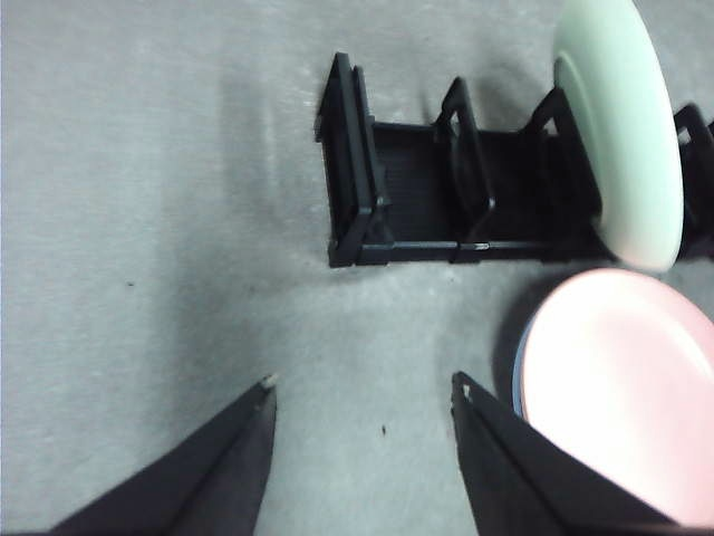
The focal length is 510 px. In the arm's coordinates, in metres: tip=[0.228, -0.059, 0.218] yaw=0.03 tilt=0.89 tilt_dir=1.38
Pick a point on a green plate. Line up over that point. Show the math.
Green plate: at (625, 123)
Going straight down, the gripper lands at: (281, 482)
Gap right in the picture ≈ 0.154 m
Gap up in the picture ≈ 0.163 m
Picture right, in the arm's axes = (cos(yaw), sin(yaw)) = (cos(0.03), sin(0.03)) = (1.000, 0.030)
Picture up, in the arm's axes = (-sin(yaw), cos(yaw)) = (-0.030, 1.000)
Move = gap right * picture right + gap up * picture up = 0.154 * (1.000, 0.030) + 0.163 * (-0.030, 1.000) = (0.149, 0.168) m
Target = tip + move = (0.228, -0.059) + (0.149, 0.168) = (0.377, 0.109) m
Length of the move = sqrt(0.149^2 + 0.168^2) = 0.225 m
Lined up already (within 0.02 m)? 0.225 >= 0.02, so no
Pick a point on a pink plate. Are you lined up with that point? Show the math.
Pink plate: at (618, 380)
Going straight down, the gripper lands at: (281, 482)
Gap right in the picture ≈ 0.241 m
Gap up in the picture ≈ 0.074 m
Picture right, in the arm's axes = (cos(yaw), sin(yaw)) = (cos(0.03), sin(0.03)) = (1.000, 0.030)
Picture up, in the arm's axes = (-sin(yaw), cos(yaw)) = (-0.030, 1.000)
Move = gap right * picture right + gap up * picture up = 0.241 * (1.000, 0.030) + 0.074 * (-0.030, 1.000) = (0.239, 0.081) m
Target = tip + move = (0.228, -0.059) + (0.239, 0.081) = (0.467, 0.022) m
Length of the move = sqrt(0.239^2 + 0.081^2) = 0.252 m
Lined up (within 0.02 m)? 0.252 >= 0.02, so no
